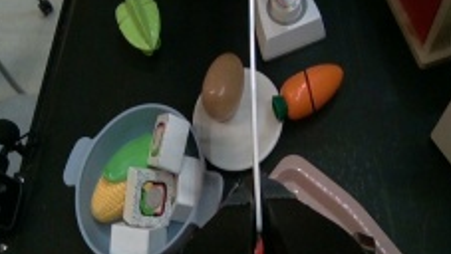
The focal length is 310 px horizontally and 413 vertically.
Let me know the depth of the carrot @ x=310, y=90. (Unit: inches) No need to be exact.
13 inches
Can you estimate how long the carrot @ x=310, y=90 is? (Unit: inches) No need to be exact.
3 inches
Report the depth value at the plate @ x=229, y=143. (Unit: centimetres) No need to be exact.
34 centimetres
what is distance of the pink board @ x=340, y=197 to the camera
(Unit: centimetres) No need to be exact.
29 centimetres
